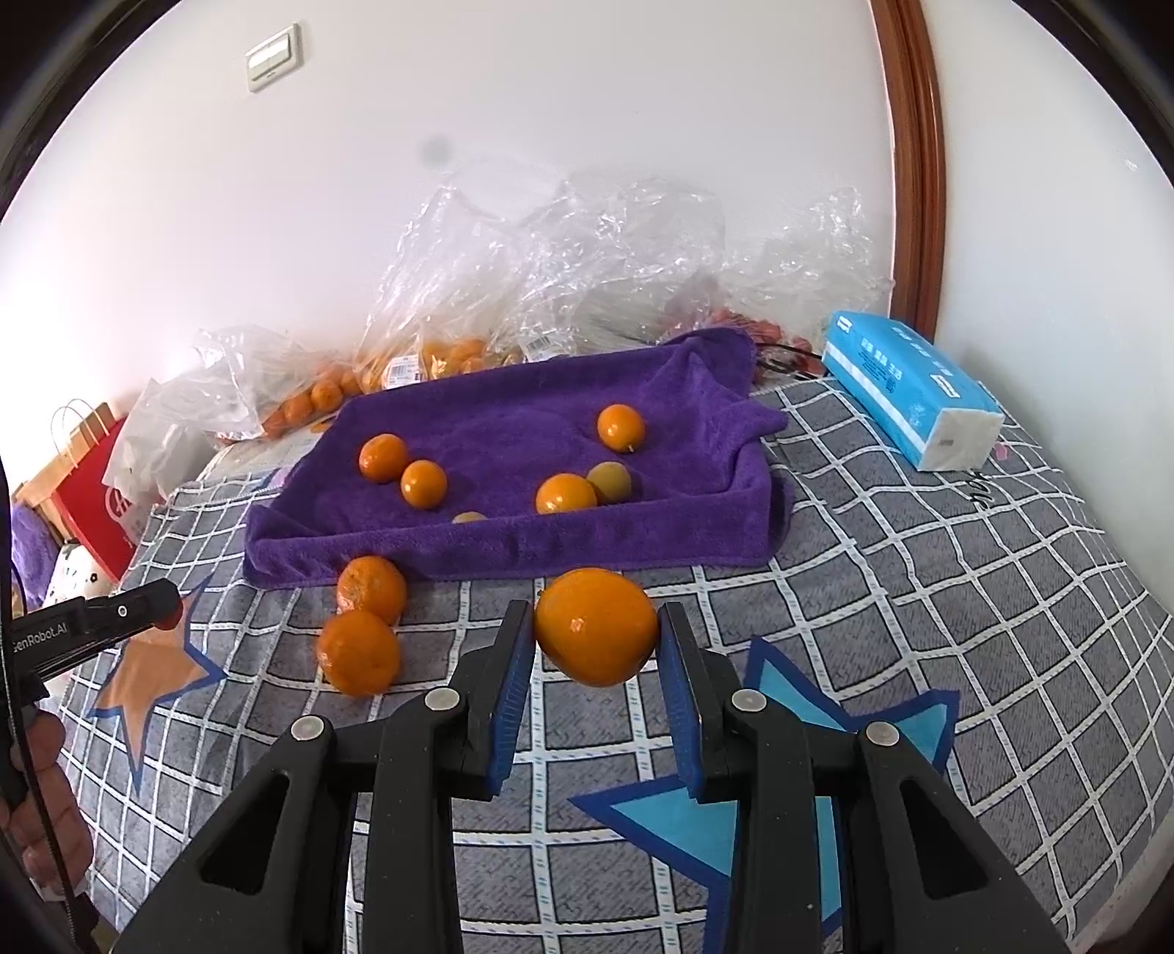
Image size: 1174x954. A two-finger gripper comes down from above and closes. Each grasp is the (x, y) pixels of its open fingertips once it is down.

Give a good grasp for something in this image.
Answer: [[394, 511], [463, 480]]

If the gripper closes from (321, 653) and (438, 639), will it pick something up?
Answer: Yes

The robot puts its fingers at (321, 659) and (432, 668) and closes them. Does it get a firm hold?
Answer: Yes

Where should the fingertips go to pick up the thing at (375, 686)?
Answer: [[327, 708], [415, 627]]

